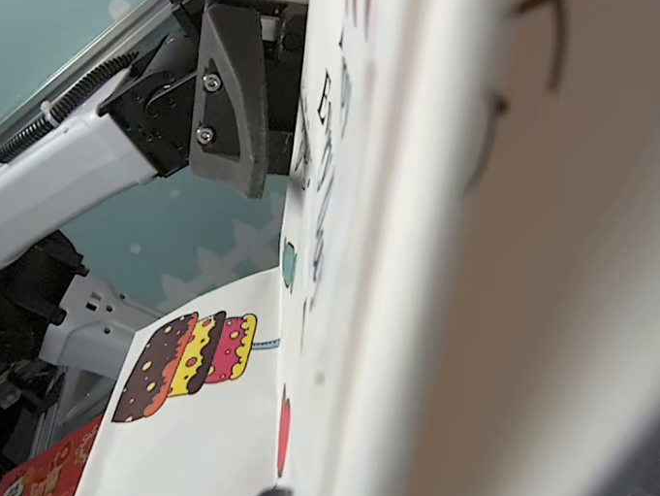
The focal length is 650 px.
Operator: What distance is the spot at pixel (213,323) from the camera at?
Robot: About 0.230 m from the camera.
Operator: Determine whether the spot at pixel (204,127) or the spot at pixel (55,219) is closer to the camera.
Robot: The spot at pixel (204,127) is in front.
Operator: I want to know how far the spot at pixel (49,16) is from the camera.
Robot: Approximately 0.682 m.
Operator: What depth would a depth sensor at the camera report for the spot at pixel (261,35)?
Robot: The camera is 0.246 m from the spot at pixel (261,35).
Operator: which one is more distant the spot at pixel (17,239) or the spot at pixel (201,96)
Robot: It would be the spot at pixel (17,239).
